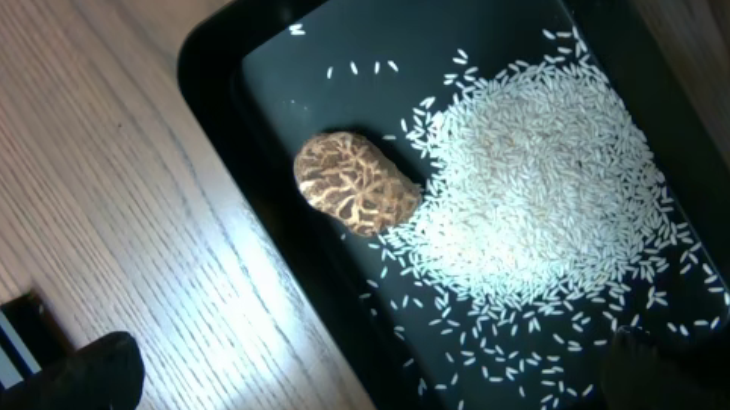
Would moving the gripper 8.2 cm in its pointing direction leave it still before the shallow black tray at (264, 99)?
yes
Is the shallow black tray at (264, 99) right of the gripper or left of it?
left
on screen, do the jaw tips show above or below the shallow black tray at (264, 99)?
below
